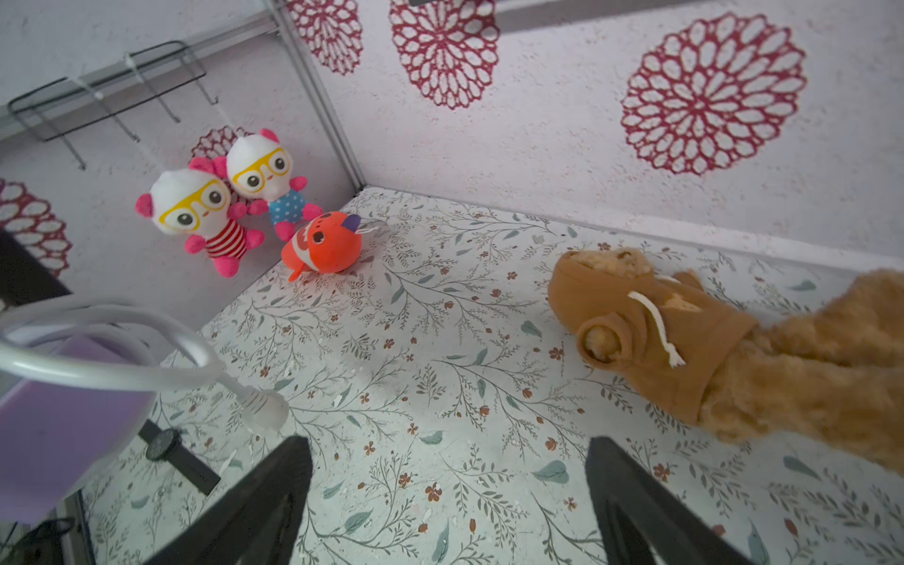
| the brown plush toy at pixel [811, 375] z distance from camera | 221 millimeters |
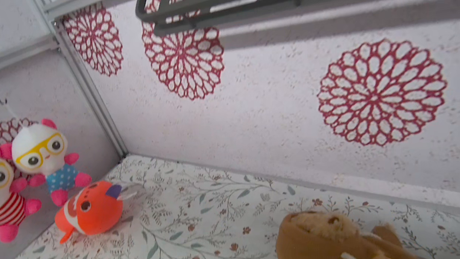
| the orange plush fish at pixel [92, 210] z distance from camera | 525 millimeters |
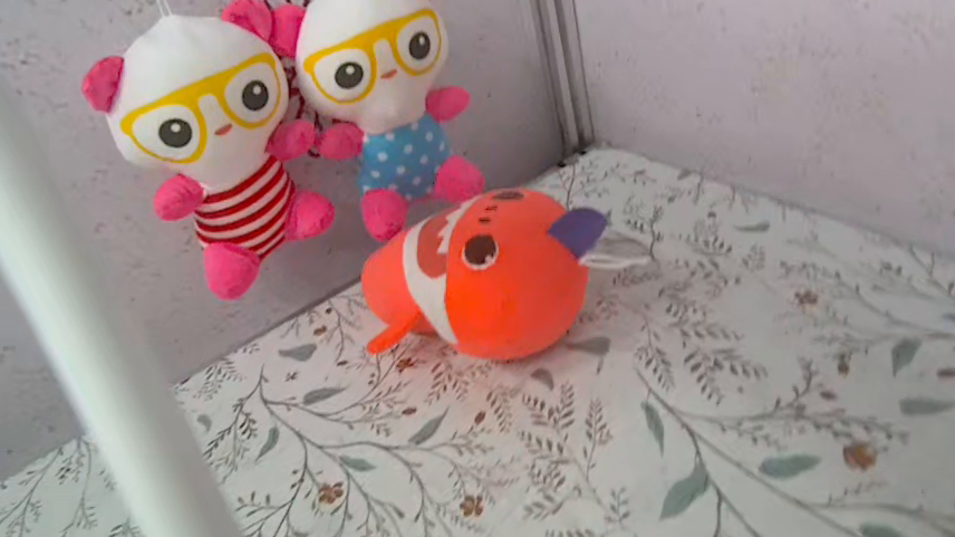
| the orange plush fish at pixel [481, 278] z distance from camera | 446 millimeters |
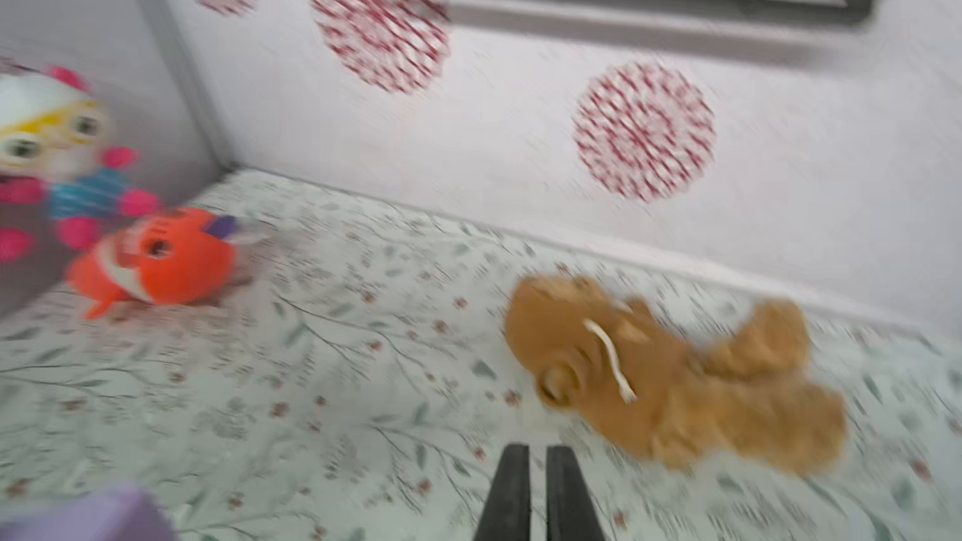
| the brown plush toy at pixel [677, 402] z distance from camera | 353 millimeters |
